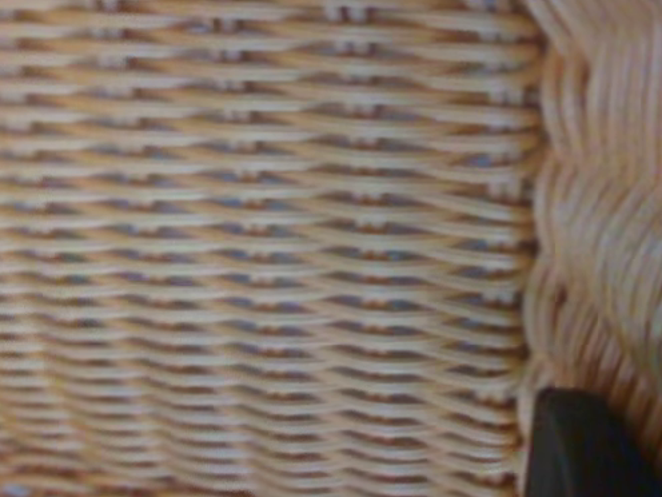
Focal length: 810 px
[request] Out of the spot at pixel (611,418) and the basket at (206,251), which is closer in?
[reply] The spot at pixel (611,418).
[request] So how far away from us is the spot at pixel (166,444) in this picture? In metres, please.
[reply] 0.192 m.
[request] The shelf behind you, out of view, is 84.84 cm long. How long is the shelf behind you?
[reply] 84.84 cm
[request] Which sits in front relative to the camera, the spot at pixel (127,481) or the spot at pixel (531,214)?
[reply] The spot at pixel (531,214).
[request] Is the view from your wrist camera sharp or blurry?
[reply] Slightly blurry
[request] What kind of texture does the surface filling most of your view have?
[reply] Woven, like wicker
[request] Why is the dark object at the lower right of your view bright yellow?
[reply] It isn't bright yellow; it is black or very dark grey.
